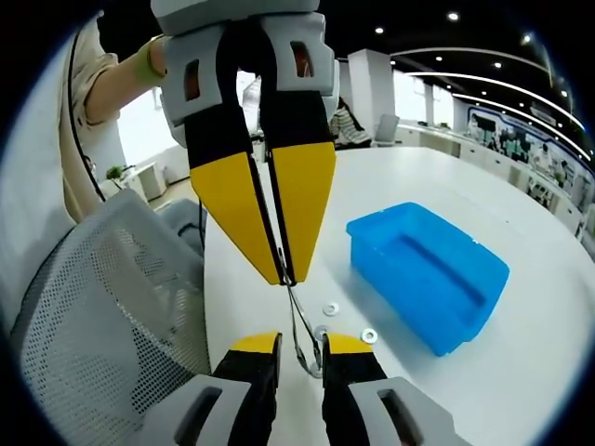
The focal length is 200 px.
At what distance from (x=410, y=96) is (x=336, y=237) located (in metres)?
5.729

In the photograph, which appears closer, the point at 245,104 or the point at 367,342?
the point at 367,342

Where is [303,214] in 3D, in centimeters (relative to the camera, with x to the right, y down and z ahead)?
(0.1, -0.7, 6.2)

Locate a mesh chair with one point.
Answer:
[103, 308]

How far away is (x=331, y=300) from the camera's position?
19.2cm

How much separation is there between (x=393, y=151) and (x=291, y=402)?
3.050 feet

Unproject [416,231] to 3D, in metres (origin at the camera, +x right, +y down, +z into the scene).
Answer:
(0.161, -0.008, 0.239)

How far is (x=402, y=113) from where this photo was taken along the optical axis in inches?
147.87

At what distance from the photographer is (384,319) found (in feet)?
0.542

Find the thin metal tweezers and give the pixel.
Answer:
(310, 336)

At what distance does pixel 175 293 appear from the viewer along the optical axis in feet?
0.625

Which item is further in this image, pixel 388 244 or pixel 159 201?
pixel 159 201

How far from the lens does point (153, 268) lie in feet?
0.588

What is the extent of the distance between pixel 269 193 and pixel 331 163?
0.393m

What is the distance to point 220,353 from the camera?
0.149 meters

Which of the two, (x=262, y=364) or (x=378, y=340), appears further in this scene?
(x=378, y=340)

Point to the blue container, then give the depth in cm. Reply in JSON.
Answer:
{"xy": [437, 280], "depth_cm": 18.6}

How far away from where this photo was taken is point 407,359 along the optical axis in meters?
0.127

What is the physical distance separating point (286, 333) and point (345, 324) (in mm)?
55

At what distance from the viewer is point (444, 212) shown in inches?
12.20
